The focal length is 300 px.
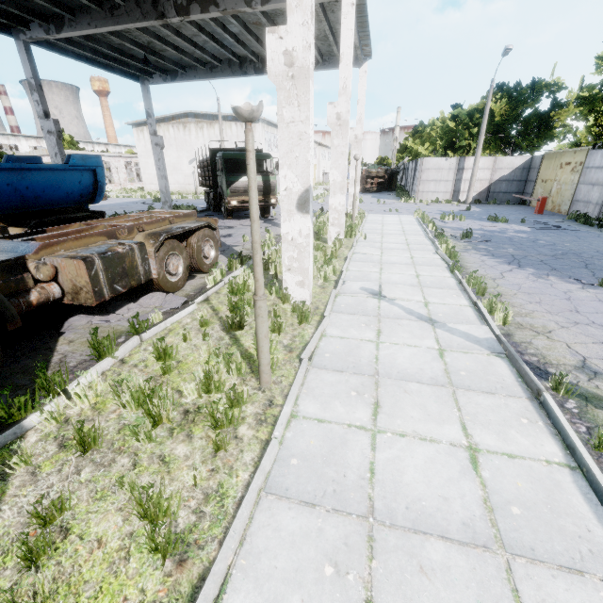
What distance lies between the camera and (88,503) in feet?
8.87

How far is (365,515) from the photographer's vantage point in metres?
2.59

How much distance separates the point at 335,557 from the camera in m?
2.32

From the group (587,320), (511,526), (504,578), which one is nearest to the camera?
(504,578)

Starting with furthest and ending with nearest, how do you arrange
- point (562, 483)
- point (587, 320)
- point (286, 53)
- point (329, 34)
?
1. point (329, 34)
2. point (587, 320)
3. point (286, 53)
4. point (562, 483)

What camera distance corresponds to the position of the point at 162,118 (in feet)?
115

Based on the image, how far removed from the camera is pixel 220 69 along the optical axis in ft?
55.5

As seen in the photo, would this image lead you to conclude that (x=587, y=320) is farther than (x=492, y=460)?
Yes

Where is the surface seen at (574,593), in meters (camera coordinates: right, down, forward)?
(1.91, 2.04, 2.11)

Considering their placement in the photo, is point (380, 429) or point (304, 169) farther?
point (304, 169)

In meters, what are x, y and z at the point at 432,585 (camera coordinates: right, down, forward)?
(0.94, 2.03, 2.16)

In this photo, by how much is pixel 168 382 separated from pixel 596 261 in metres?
12.8

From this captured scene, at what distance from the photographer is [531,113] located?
2344 cm

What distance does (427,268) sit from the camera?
9055 mm

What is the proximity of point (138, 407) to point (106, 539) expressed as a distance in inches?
59.1

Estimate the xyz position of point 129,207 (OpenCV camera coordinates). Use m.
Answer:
(-14.34, -7.82, 25.14)

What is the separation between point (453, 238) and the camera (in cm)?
1300

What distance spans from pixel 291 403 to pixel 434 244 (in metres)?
10.3

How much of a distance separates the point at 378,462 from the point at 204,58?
21.0m

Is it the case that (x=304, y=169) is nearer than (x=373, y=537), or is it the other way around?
(x=373, y=537)

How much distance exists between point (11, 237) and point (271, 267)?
5.67 m

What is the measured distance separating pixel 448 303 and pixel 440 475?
4.52 m

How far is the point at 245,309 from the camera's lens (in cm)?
622
